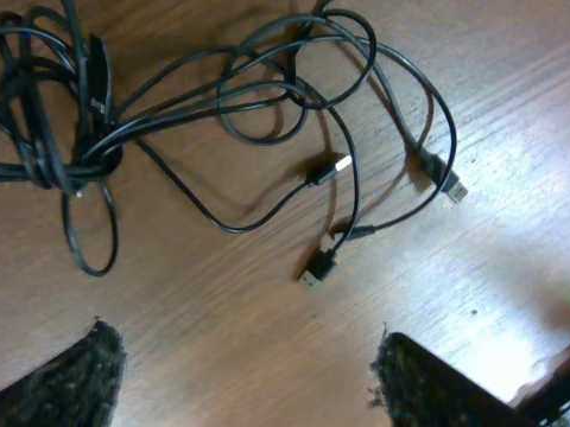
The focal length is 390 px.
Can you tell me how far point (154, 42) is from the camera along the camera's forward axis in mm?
201

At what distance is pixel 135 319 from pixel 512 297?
0.33 metres

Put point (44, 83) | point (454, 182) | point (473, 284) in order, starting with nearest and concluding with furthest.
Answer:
point (44, 83) < point (454, 182) < point (473, 284)

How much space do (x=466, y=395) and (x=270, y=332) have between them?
0.751ft

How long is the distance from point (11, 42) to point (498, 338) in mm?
444

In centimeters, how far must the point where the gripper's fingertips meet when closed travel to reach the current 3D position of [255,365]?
21.3

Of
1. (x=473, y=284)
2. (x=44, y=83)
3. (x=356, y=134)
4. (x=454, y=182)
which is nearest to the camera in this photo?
(x=44, y=83)

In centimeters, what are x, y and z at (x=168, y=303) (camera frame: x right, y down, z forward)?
(-7.7, 5.9, 25.0)

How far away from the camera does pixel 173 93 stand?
0.695 ft

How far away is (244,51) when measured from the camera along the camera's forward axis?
0.22 meters

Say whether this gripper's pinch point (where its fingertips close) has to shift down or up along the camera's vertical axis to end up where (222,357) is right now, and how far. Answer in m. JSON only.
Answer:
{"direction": "down", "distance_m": 0.071}

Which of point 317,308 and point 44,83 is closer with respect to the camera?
point 44,83

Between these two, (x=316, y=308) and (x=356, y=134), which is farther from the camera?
(x=316, y=308)

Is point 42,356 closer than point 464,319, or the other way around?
point 42,356

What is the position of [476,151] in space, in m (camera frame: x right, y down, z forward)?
(0.144, -0.047, 0.299)

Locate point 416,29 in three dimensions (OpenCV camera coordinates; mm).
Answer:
(83, -118, 251)

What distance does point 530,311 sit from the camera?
38.5cm

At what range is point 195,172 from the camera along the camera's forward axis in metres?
0.23

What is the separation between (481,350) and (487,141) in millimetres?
205

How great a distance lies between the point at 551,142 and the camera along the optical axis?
323 mm

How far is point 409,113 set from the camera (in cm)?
26.9

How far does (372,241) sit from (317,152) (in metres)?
0.08

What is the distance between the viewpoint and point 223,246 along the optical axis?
251 millimetres

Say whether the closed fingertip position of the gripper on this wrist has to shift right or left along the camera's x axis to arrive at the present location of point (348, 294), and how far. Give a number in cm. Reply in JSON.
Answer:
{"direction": "right", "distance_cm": 5.6}

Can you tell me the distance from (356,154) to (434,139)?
0.06m

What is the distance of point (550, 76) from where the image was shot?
30.1cm

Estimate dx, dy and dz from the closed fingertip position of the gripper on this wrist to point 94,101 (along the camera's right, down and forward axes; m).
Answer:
(-0.078, -0.084, 0.071)
